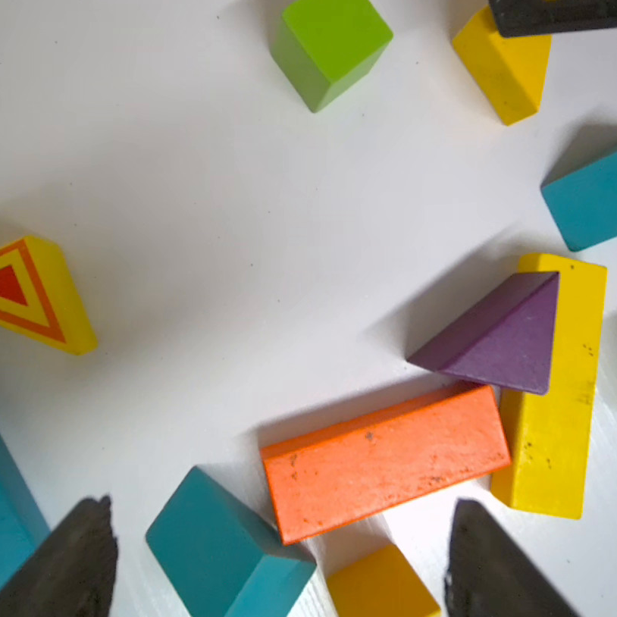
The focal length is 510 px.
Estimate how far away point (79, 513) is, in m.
0.088
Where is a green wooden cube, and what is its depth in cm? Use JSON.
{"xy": [330, 37], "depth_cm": 17.5}
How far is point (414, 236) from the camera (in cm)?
20.4
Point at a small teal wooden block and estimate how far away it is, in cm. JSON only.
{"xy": [223, 556], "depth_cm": 16.5}
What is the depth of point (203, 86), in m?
0.198
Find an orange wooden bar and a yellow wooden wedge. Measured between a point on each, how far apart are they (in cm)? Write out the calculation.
Orange wooden bar: at (383, 461), depth ≈ 18.1 cm
Yellow wooden wedge: at (500, 75), depth ≈ 20.0 cm
Offset across the image ≈ 14.4 cm
Depth offset = 20.0 - 18.1 = 1.9 cm
Distance = √(offset across the image² + depth offset²) = √(14.4² + 1.9²) = 14.5 cm
